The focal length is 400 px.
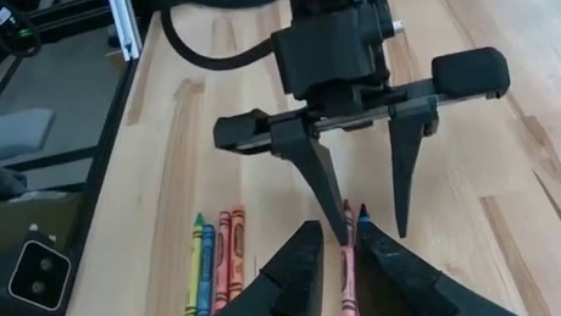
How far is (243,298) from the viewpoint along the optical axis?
0.065 meters

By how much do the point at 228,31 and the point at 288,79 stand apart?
319mm

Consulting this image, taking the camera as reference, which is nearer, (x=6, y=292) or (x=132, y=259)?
(x=6, y=292)

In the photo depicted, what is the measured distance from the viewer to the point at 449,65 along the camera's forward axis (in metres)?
0.219

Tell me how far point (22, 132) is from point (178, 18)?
0.966 feet

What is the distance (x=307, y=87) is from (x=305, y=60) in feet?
0.056

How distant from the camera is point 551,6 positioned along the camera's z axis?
0.375 meters

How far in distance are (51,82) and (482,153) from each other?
240.6 cm

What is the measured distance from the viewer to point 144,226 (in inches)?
13.37

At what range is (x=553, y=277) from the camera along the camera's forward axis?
0.224 metres

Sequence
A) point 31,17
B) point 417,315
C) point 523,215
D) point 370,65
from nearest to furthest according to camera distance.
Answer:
point 417,315
point 370,65
point 523,215
point 31,17

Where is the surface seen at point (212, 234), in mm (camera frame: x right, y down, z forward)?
(-52, 60, 310)

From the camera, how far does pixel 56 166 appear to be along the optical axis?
172.3 cm

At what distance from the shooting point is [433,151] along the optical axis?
30.6cm

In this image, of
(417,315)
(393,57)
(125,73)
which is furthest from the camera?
(125,73)

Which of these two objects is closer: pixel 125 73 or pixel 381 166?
pixel 381 166

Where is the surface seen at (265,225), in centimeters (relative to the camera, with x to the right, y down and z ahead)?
(-1.1, 5.2, 30.6)

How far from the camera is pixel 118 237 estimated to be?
1.115 feet

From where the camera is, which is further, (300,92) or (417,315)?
(300,92)

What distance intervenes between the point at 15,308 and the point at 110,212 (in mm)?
106

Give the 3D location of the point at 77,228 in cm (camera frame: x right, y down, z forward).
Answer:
(-17.7, 6.2, 35.5)

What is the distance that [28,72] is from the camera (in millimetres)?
2383

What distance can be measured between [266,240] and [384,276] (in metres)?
0.227
